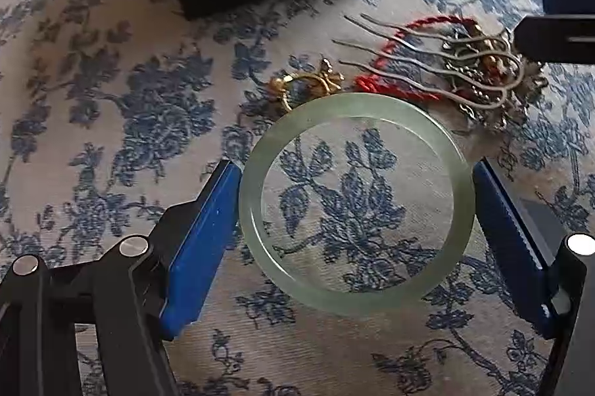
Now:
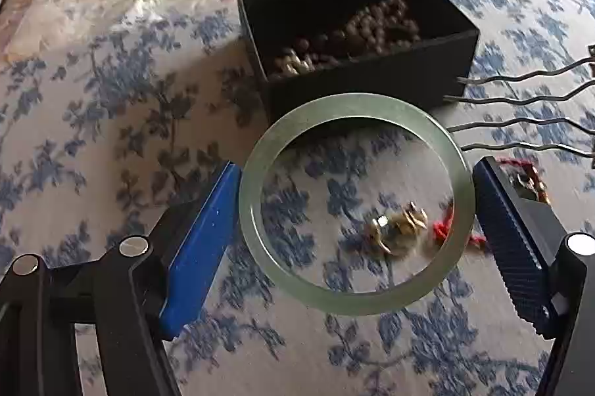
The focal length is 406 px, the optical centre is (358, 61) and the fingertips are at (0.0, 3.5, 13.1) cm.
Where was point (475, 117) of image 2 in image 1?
out of view
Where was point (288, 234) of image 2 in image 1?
[187, 100]
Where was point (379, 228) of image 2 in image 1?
[285, 89]
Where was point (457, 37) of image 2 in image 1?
out of view
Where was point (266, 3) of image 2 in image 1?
out of view
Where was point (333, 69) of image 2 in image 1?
out of view
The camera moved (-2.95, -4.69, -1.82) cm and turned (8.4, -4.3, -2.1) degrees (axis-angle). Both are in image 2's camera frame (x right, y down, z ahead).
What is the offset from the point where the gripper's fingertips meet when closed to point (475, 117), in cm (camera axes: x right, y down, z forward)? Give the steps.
In image 1: out of view, so can't triangulate
Depth by eye ≈ 25.4 cm
Right of the camera ≈ 7.6 cm
Down from the camera ≈ 3.6 cm
From the fingertips = (right, down, depth) − fingertips = (7.6, 3.6, 25.4) − (0.0, 3.5, 13.1) = (7.6, 0.1, 12.3) cm
Between the fingers? no
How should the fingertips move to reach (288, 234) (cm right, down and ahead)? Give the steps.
In image 1: (187, 100)
Lens distortion: too large to triangulate
Depth by eye ≈ 18.9 cm
Right of the camera ≈ -3.5 cm
Down from the camera ≈ 8.7 cm
From the fingertips = (right, down, depth) − fingertips = (-3.5, 8.7, 18.9) − (0.0, 3.5, 13.1) = (-3.5, 5.2, 5.8) cm
Between the fingers? no
